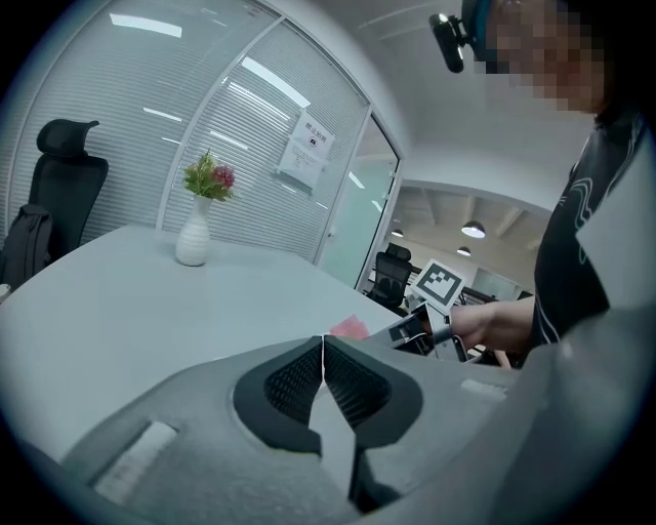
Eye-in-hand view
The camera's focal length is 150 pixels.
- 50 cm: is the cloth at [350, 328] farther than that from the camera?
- No.
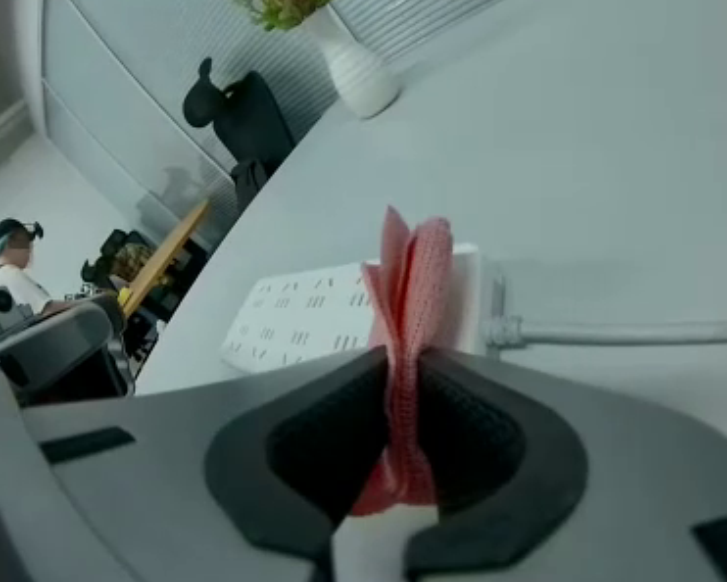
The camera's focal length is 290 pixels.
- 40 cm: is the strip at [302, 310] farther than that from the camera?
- No.
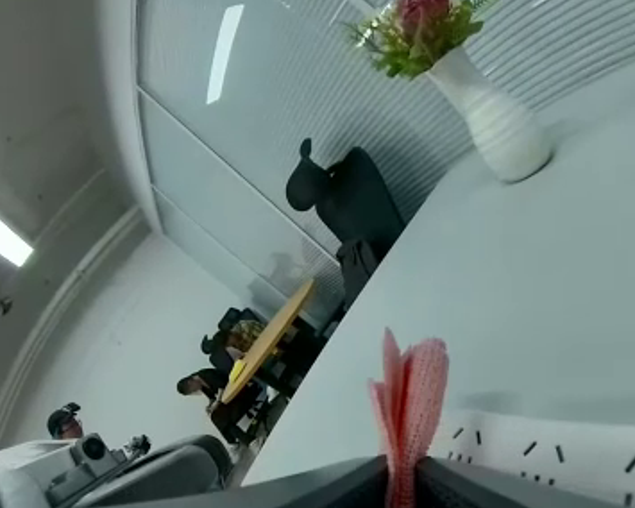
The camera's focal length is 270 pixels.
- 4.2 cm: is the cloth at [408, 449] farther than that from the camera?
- Yes.
